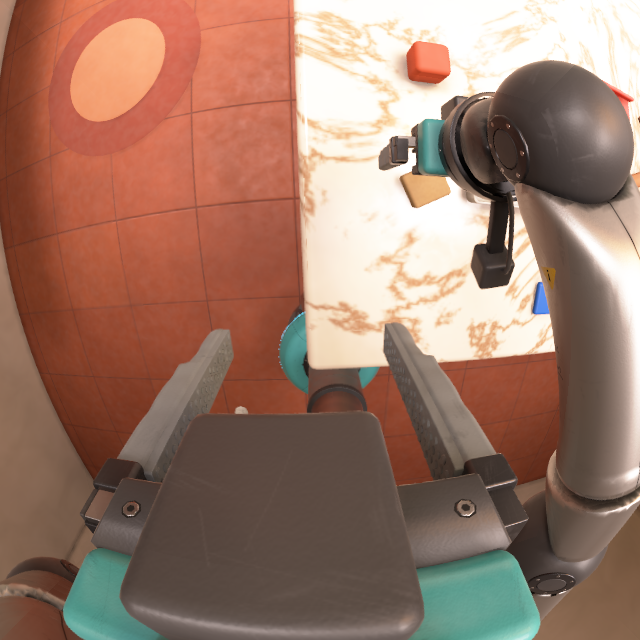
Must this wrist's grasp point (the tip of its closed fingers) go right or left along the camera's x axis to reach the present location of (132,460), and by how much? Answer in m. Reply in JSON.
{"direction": "left", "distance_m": 0.047}

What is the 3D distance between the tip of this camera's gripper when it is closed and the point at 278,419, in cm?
12.1

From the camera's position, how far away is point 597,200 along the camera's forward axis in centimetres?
8.6

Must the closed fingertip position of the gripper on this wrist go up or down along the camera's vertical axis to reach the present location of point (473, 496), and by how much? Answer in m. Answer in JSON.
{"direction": "down", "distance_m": 0.025}

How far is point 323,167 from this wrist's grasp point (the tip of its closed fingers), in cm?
31.6

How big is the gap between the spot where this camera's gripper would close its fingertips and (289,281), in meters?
1.212

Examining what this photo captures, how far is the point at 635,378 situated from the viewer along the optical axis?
0.086 metres

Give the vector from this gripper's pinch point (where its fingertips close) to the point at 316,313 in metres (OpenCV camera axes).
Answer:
(0.002, -0.021, 0.309)

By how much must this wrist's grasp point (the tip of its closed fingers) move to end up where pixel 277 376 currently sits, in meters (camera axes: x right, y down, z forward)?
(-0.201, 0.265, 1.369)

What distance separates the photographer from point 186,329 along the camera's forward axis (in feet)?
4.714

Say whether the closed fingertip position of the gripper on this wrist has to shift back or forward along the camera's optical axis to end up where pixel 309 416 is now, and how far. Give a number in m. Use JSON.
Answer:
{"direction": "back", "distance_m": 0.120}

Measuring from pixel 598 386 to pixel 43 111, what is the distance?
6.915ft

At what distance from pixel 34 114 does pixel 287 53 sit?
1.390m

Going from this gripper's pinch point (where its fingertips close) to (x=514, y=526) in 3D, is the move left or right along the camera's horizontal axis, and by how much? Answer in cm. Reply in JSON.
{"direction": "right", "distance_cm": 5.2}

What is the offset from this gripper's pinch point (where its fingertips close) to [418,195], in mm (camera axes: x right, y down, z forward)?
(138, -177, 224)

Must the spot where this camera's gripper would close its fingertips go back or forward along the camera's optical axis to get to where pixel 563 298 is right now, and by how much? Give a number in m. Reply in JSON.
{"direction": "back", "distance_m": 0.062}

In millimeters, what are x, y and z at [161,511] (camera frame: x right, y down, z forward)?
(-19, 23, 30)

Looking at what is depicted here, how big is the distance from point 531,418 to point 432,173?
2.146m

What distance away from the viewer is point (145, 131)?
108.2 centimetres

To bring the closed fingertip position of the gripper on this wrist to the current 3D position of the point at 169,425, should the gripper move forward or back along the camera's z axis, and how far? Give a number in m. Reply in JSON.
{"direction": "back", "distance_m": 0.076}
